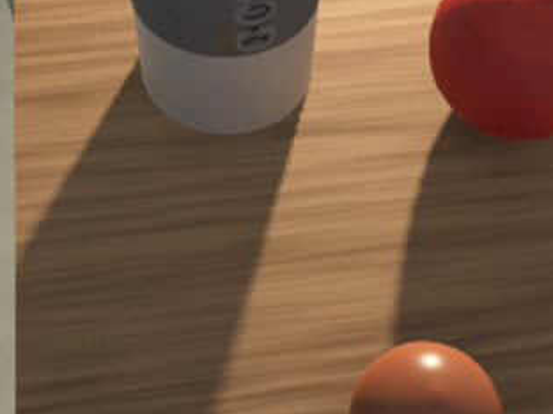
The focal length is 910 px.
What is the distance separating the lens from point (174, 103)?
29.9 cm

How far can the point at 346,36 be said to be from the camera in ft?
1.082

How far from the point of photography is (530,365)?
0.268m

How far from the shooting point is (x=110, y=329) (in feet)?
0.884

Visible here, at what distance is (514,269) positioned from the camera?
11.17 inches

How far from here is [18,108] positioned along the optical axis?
1.012ft

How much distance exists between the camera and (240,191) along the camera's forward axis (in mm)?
295

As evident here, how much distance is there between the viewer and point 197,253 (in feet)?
0.929
